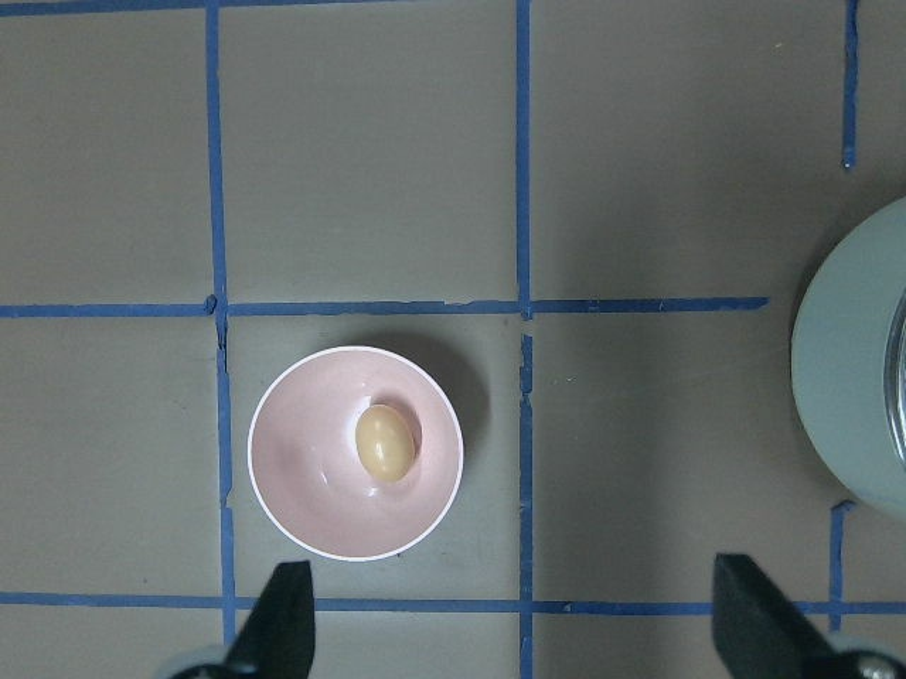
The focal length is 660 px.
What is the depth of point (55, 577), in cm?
53.9
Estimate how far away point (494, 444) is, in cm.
51.6
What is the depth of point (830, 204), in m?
0.494
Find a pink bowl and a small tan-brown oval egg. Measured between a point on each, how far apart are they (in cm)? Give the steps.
Pink bowl: pixel (316, 491), depth: about 49.4 cm
Small tan-brown oval egg: pixel (385, 444), depth: about 48.3 cm
Offset in the image plane: about 6.5 cm
Depth offset = 49.4 - 48.3 = 1.1 cm
Distance = sqrt(offset in the image plane^2 + depth offset^2) = sqrt(6.5^2 + 1.1^2) = 6.6 cm
